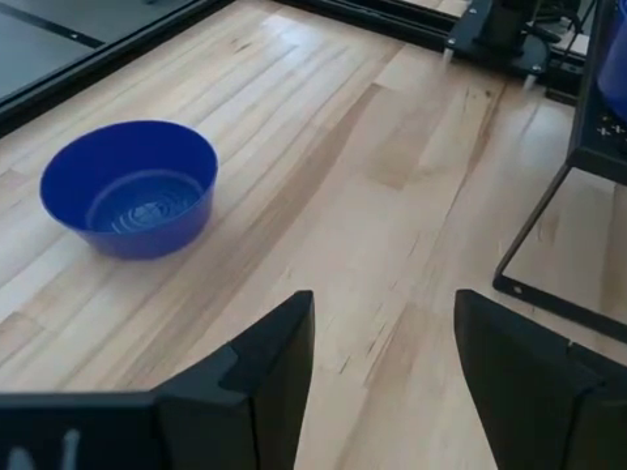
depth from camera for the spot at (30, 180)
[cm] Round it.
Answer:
about 37 cm
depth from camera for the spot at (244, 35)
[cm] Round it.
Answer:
about 54 cm
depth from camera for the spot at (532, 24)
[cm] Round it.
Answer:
about 52 cm
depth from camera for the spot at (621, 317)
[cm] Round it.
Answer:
about 30 cm
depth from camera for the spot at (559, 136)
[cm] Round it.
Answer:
about 44 cm
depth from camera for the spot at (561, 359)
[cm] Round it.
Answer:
about 6 cm
